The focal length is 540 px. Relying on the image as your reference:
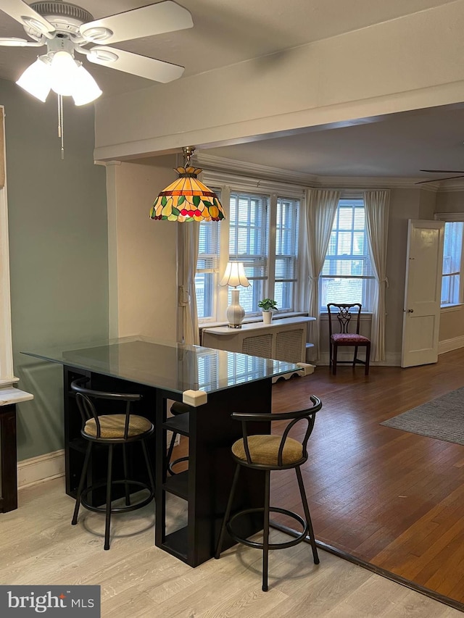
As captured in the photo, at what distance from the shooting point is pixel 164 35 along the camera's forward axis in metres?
2.50

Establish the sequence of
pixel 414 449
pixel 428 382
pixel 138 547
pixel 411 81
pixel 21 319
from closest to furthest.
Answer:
pixel 411 81 < pixel 138 547 < pixel 21 319 < pixel 414 449 < pixel 428 382

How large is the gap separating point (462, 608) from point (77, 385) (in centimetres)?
227

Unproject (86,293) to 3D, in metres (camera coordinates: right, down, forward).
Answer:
(-1.04, -0.11, 3.84)

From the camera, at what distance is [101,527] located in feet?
10.0

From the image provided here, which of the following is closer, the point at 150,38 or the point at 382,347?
the point at 150,38

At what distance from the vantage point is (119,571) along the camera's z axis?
264 cm

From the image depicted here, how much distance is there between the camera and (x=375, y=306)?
7398mm

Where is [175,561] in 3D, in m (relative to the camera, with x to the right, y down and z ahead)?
(-0.29, 1.29, 2.74)

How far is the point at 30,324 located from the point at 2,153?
42.8 inches

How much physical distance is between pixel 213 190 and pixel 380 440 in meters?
3.09

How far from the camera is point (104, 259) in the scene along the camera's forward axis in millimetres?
3918

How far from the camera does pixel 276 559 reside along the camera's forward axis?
110 inches

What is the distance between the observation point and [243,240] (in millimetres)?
6348

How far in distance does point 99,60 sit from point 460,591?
2.86m

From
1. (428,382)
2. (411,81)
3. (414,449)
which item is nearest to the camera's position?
(411,81)

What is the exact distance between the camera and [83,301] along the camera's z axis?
3830 mm

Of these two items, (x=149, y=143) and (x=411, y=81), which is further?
(x=149, y=143)

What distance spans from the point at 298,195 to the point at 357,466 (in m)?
3.98

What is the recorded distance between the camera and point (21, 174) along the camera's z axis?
3.43 meters

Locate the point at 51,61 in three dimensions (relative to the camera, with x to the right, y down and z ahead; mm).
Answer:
(-690, -946, 2053)

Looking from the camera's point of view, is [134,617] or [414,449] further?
[414,449]

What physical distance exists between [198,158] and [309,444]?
2.98m
